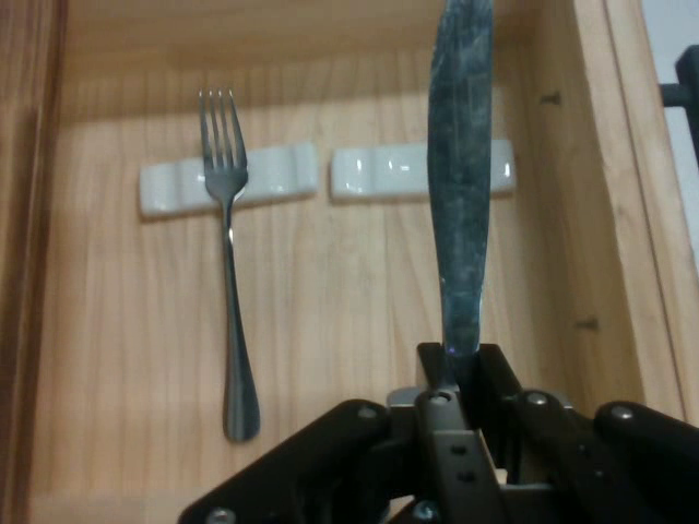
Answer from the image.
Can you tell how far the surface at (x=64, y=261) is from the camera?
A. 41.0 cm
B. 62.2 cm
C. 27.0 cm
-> A
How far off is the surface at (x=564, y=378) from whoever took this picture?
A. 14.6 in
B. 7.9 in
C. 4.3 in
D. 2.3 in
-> A
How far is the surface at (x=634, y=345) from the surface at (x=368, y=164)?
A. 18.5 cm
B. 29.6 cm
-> A
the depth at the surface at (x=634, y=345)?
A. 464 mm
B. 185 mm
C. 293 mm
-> C
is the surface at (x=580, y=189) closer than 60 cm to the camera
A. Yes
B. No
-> A
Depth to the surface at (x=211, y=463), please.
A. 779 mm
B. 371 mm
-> B
